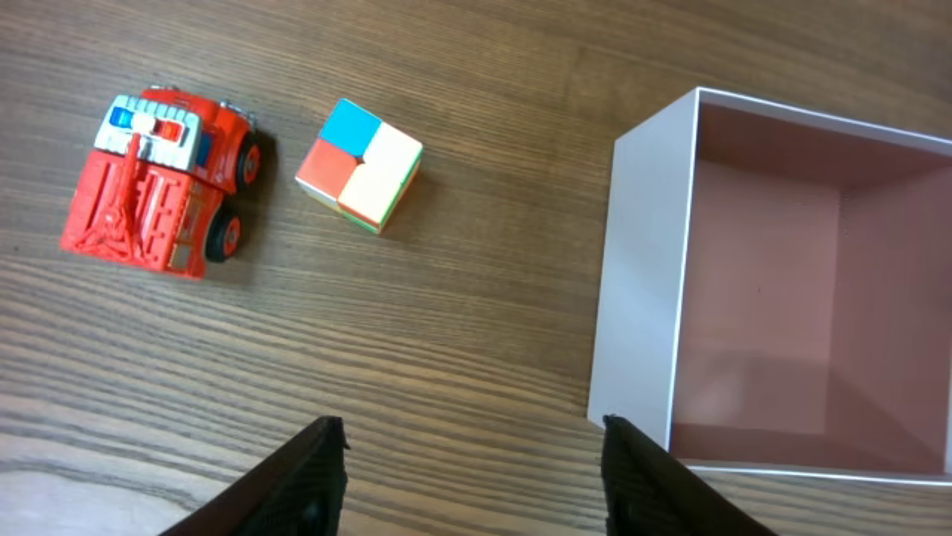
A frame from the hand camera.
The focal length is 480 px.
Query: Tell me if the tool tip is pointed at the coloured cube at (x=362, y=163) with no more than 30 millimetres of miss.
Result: No
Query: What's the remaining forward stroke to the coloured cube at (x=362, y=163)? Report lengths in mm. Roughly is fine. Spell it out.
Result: One hundred seventy-eight millimetres
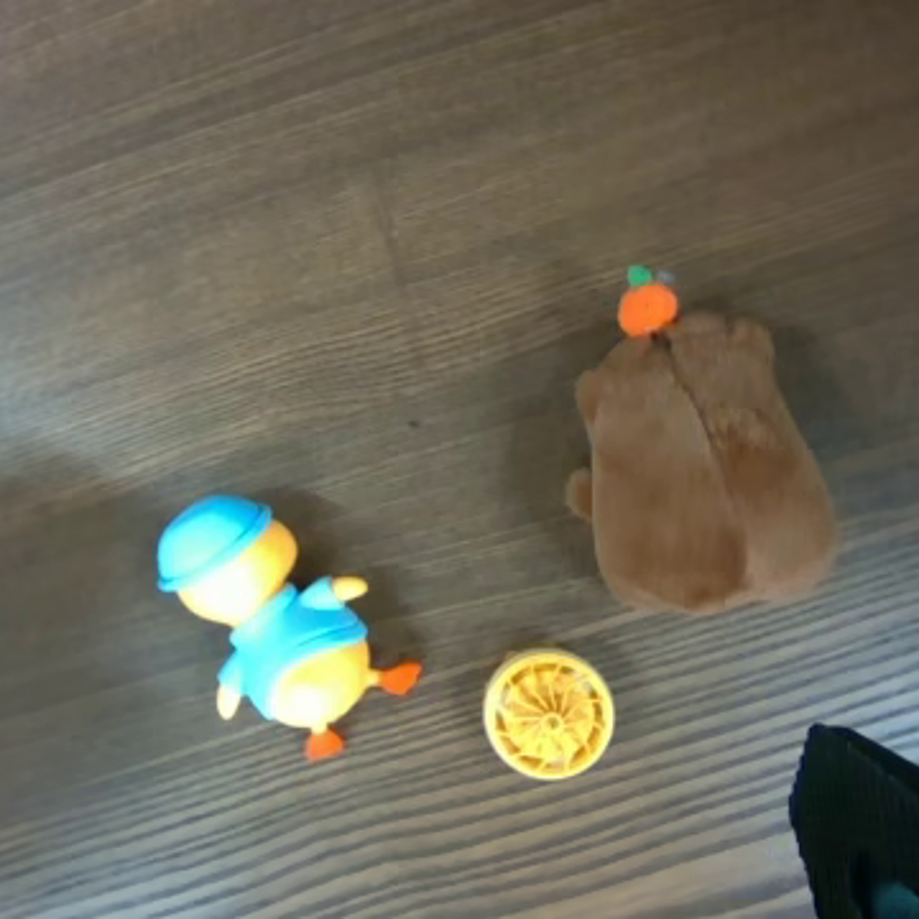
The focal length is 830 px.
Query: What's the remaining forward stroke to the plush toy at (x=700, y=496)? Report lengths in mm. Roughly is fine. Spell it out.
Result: One hundred seventy millimetres
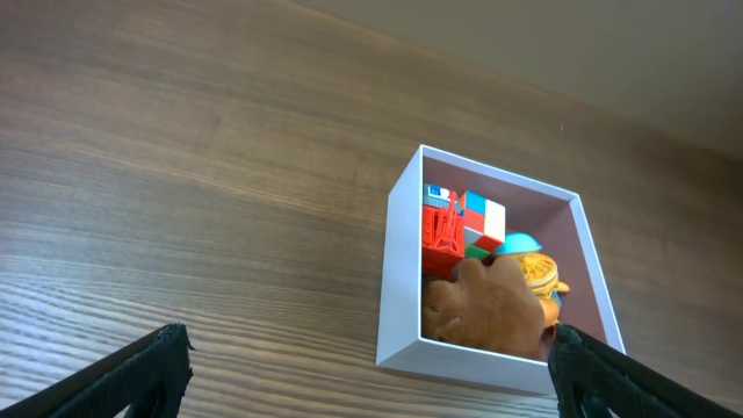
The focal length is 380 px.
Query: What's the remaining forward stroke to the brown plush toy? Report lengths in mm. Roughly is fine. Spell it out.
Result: One hundred seventy-four millimetres
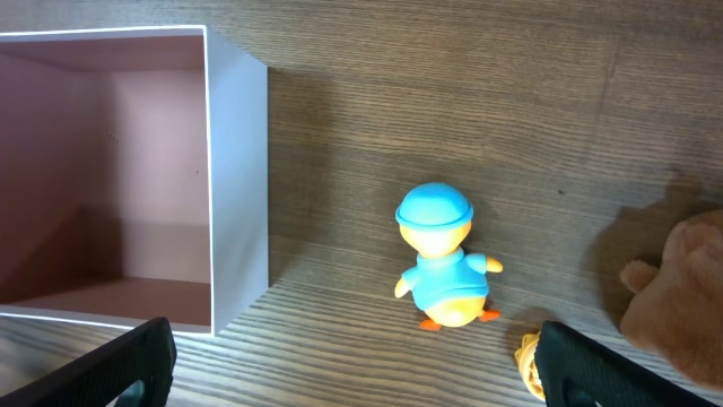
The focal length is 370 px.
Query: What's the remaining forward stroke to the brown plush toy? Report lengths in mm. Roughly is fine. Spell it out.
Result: One hundred two millimetres
